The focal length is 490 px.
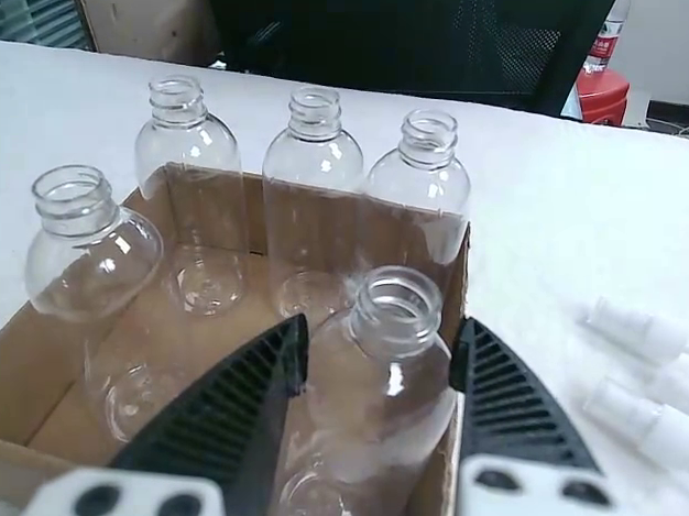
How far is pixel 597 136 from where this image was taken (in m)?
0.409

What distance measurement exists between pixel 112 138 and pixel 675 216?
1.394 ft

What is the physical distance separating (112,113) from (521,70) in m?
0.500

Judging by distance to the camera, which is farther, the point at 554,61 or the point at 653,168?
the point at 554,61

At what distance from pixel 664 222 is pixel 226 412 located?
340 millimetres

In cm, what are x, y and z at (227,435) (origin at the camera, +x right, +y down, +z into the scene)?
(-2.1, 3.2, 9.1)

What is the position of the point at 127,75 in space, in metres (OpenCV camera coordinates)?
(-0.206, -0.174, 0.479)

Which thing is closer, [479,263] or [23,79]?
[479,263]

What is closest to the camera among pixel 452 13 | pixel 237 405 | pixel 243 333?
pixel 237 405

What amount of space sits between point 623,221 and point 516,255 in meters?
0.087

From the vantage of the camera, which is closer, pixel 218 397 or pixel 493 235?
pixel 218 397

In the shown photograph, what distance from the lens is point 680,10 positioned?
1.812 metres

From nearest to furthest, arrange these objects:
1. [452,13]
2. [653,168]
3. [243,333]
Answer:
[243,333]
[653,168]
[452,13]

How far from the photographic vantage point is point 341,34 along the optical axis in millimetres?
686

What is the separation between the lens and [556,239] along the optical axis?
31.9 cm

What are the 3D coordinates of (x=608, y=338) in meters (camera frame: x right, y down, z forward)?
(0.140, 0.043, 0.262)

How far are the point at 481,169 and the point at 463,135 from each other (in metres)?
0.050

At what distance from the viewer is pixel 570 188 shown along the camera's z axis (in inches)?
14.07

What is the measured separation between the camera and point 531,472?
77mm

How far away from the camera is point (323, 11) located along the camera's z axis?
672 mm

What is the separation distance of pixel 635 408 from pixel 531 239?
0.133 metres

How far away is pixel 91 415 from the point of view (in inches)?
9.18

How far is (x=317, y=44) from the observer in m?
0.710
